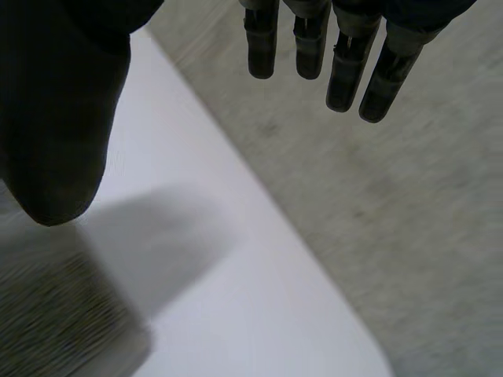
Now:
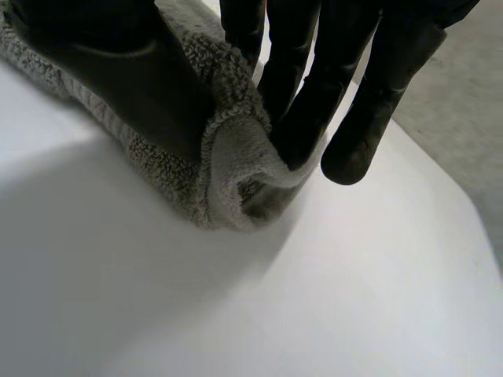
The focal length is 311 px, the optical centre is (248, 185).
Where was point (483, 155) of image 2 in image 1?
[404, 319]
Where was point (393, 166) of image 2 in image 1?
[303, 343]
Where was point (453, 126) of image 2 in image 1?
[377, 283]
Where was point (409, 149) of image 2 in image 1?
[329, 306]
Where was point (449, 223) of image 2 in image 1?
out of view
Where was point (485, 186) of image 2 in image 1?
[404, 352]
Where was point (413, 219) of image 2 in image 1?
out of view
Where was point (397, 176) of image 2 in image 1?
[304, 361]
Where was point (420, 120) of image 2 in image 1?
[345, 270]
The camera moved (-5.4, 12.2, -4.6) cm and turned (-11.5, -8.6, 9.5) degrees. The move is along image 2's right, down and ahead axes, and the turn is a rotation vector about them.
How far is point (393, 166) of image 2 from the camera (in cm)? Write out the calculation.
Match in image 1: (303, 343)
Lens distortion: small
With the camera's turn undone = (303, 343) rotated by (11.5, 8.6, -9.5) degrees = (367, 262)
Disparity in y = 262 - 166 = 96 px
Pixels from centre = 262 - 185 = 77 px
Depth = (focal length * move down - pixels from centre * move ahead) / disparity = (311 * 12.2 - 77 * (-4.6)) / 96 = (3794.2 - (-354.2)) / 96 = 4148.4 / 96 = 43.2 cm
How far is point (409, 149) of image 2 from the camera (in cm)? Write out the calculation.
Match in image 1: (329, 306)
Lens distortion: small
With the camera's turn undone = (329, 306) rotated by (11.5, 8.6, -9.5) degrees = (390, 225)
Disparity in y = 225 - 149 = 76 px
Pixels from centre = 225 - 185 = 40 px
Depth = (focal length * move down - pixels from centre * move ahead) / disparity = (311 * 12.2 - 40 * (-4.6)) / 76 = (3794.2 - (-184)) / 76 = 3978.2 / 76 = 52.3 cm
